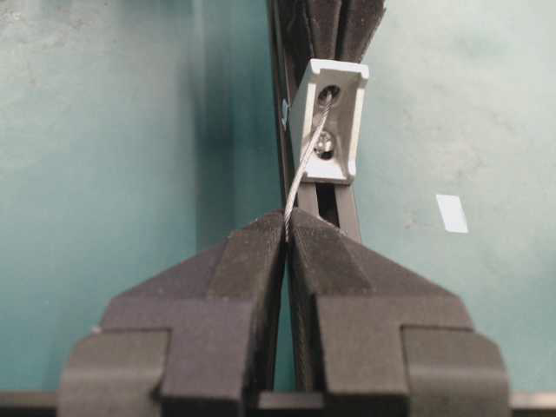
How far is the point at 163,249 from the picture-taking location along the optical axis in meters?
0.193

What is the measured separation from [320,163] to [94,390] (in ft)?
0.427

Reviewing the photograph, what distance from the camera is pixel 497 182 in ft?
0.800

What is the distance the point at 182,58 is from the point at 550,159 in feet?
0.578

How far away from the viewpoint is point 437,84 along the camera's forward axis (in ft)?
0.881

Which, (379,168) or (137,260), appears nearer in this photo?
(137,260)

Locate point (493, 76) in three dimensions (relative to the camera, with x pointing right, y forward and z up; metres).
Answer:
(0.115, 0.281, 0.065)

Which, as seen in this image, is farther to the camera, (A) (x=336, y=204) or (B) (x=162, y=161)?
(B) (x=162, y=161)

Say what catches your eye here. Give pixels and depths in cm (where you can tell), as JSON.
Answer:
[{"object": "metal fitting", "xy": [330, 122], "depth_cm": 18.7}, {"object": "wire", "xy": [304, 165]}]

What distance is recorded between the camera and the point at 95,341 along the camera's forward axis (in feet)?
0.201

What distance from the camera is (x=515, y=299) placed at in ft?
0.306

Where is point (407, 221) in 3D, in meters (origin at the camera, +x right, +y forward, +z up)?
(0.056, 0.222, -0.007)

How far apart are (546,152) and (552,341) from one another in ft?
0.654

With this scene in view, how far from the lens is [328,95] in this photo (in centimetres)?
17.9

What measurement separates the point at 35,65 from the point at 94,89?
1.01 inches

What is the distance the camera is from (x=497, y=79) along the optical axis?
280 millimetres

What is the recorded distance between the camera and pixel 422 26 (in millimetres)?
290

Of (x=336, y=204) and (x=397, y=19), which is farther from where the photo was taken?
(x=397, y=19)
